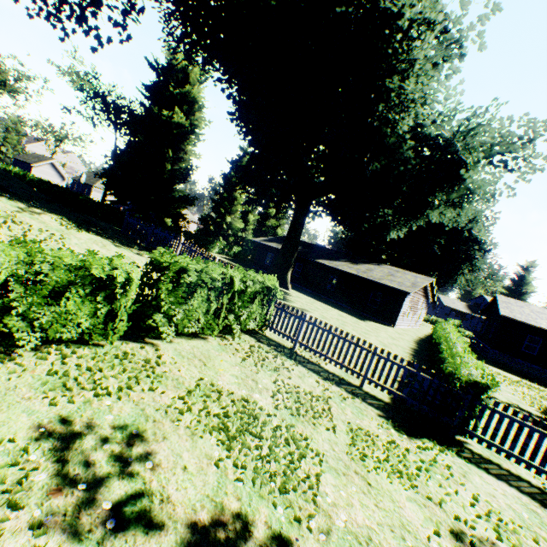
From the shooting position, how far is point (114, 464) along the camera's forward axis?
11.0 ft

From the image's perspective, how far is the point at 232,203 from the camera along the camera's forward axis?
4081 cm

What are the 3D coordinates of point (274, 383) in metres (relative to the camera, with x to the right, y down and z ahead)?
(0.03, 2.73, 6.81)

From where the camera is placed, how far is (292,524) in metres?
3.38

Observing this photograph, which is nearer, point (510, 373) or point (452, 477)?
point (452, 477)

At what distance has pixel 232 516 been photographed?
322 cm

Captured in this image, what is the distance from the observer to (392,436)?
6227 mm

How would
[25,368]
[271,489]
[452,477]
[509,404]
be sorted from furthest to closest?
[509,404] > [452,477] > [25,368] > [271,489]

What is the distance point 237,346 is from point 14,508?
5.90 metres

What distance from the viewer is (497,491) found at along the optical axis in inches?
219

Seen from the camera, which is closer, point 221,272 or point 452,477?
point 452,477

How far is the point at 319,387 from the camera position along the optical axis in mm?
7469

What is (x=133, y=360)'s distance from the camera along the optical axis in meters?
5.57

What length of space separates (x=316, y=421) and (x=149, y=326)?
14.4 feet

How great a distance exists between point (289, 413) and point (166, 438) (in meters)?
2.63

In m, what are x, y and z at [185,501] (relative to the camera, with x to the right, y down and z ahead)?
(-1.04, 2.67, 3.21)

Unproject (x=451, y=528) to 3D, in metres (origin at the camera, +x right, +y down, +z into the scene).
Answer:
(2.67, 3.83, 4.11)

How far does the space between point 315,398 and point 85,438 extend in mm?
4777

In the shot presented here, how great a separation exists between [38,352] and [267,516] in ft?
15.4

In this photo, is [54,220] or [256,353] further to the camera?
[54,220]

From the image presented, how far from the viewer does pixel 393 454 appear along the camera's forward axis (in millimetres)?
5562

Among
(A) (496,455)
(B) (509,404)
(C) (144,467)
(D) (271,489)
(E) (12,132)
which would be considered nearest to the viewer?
(C) (144,467)

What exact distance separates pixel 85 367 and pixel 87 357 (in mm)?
373
